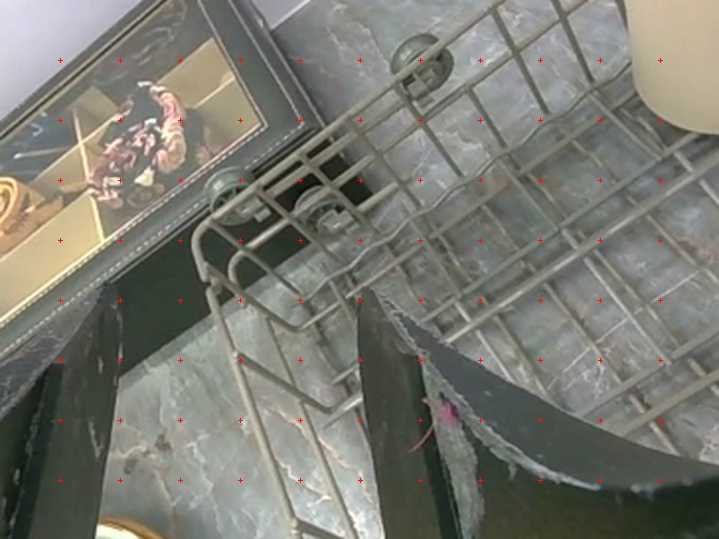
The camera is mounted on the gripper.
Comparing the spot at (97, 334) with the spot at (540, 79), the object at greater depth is the spot at (540, 79).
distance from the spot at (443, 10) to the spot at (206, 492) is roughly 0.35 metres
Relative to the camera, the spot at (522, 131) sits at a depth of 0.45 metres.
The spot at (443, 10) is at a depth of 0.53 metres.
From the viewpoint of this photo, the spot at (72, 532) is 0.10 metres away.
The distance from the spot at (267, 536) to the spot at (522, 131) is 0.26 metres.
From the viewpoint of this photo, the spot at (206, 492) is 0.44 metres away.
